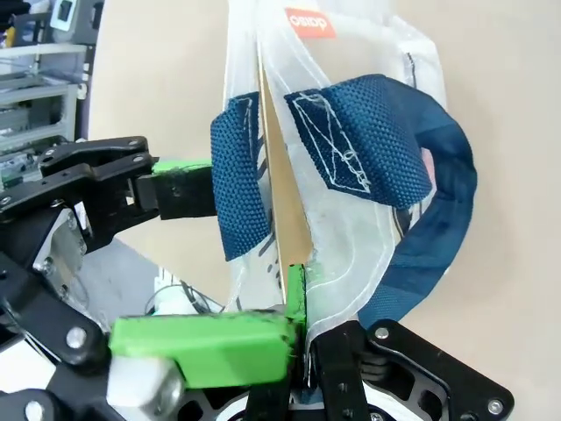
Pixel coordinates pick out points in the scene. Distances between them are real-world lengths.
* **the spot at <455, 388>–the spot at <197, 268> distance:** 0.47 m
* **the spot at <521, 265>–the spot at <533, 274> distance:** 0.02 m
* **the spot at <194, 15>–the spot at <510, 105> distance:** 0.44 m
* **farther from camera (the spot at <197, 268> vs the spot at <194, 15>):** the spot at <197, 268>
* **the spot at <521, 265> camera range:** 0.26 m
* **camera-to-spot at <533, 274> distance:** 0.25 m
